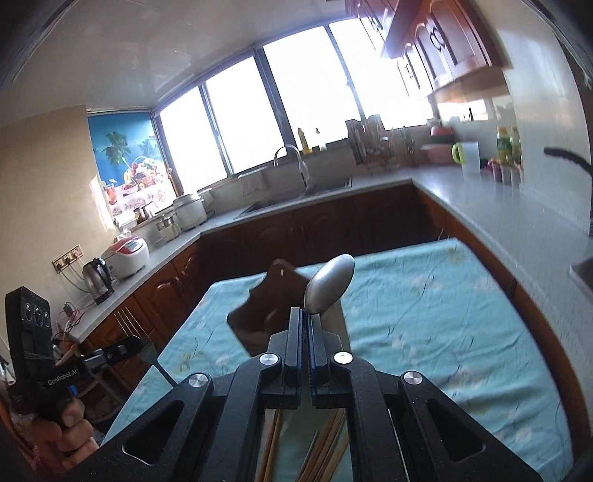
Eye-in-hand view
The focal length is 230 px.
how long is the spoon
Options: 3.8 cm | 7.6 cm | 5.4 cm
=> 3.8 cm
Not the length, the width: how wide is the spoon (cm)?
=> 1.8 cm
